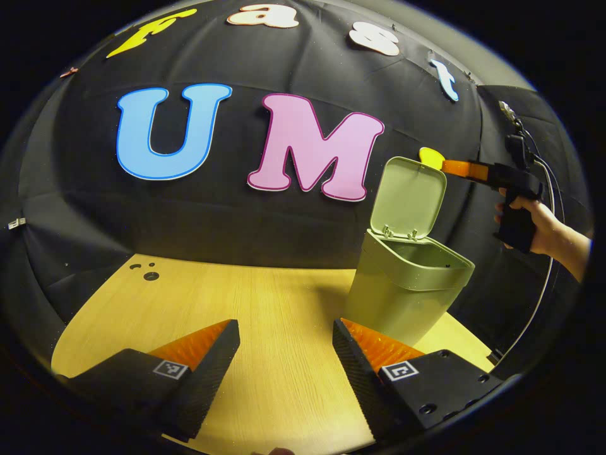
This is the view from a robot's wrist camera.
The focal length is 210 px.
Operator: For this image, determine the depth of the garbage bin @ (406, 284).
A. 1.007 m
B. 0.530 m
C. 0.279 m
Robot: C. 0.279 m
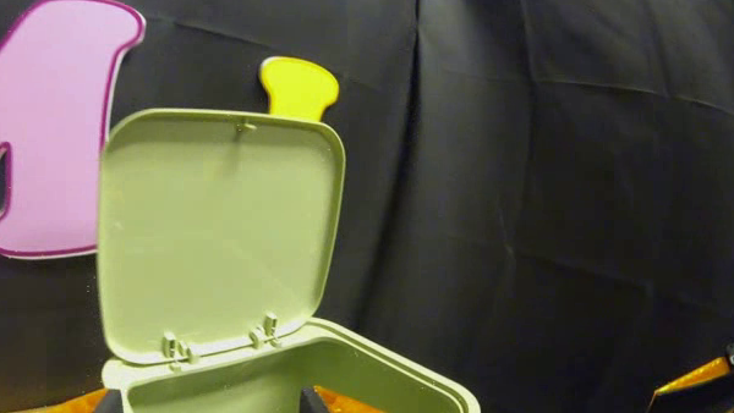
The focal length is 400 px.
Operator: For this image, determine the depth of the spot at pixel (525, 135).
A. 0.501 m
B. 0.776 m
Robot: B. 0.776 m
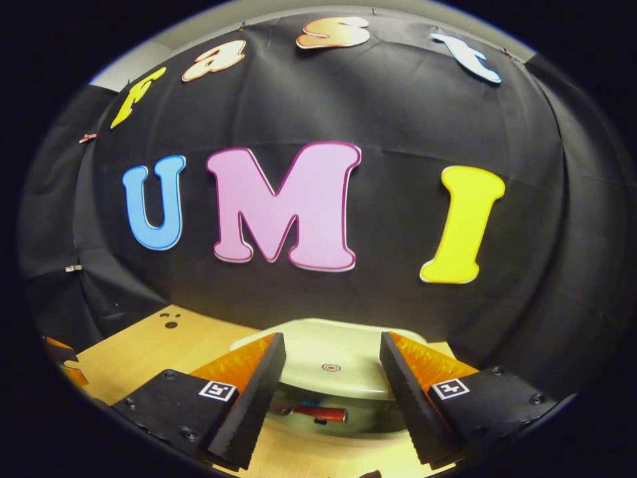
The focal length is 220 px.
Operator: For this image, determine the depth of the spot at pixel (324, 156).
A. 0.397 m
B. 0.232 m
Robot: A. 0.397 m
